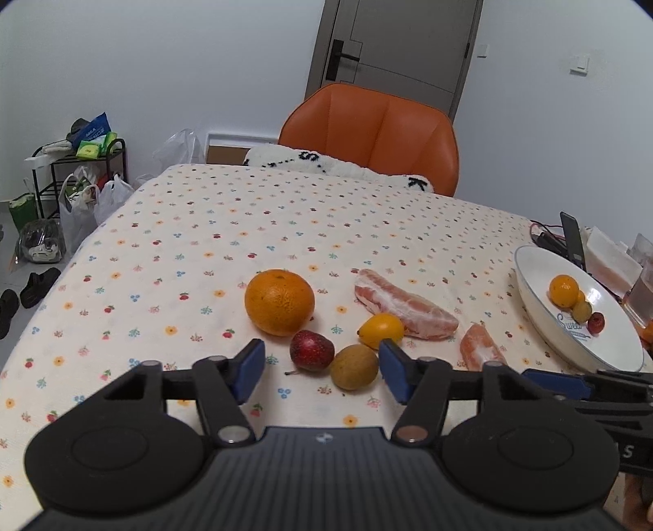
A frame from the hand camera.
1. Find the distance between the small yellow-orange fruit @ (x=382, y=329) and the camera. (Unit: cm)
I'd say 18.6 centimetres.
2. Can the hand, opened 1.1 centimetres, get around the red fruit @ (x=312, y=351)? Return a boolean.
False
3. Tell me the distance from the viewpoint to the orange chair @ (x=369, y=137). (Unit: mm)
Approximately 766 millimetres.
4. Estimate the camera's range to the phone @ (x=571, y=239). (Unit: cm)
38.6 centimetres.
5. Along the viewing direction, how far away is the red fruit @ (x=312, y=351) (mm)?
The camera is 158 millimetres from the red fruit @ (x=312, y=351).
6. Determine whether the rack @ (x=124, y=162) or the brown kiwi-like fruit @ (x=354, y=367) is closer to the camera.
Going with the brown kiwi-like fruit.
